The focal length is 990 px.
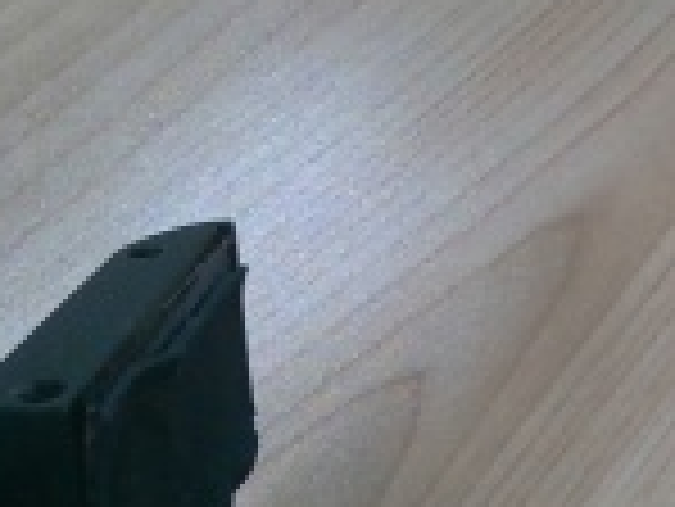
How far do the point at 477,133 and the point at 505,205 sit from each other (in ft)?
0.05

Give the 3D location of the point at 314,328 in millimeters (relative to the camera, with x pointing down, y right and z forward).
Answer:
(11, -3, 151)

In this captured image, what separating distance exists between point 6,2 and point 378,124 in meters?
0.06

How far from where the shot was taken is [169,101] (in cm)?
16.5

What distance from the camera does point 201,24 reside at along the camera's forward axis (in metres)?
0.17

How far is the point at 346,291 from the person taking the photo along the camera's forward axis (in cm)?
15.4

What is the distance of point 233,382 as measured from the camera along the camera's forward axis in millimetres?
98

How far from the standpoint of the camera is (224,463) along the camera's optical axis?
0.317ft

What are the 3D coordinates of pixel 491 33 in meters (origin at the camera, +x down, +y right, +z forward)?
(-0.039, 0.028, 0.176)

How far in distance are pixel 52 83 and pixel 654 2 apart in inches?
4.23

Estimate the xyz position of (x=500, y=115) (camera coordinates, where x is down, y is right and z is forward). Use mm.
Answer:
(-24, 28, 169)

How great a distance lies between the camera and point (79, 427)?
72 mm

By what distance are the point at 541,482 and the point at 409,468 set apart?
20mm

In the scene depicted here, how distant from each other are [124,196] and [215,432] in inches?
2.80

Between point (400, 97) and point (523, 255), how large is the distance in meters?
0.03

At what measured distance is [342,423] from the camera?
5.71 inches

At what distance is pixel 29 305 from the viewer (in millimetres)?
149

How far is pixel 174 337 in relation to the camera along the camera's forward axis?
8.6cm
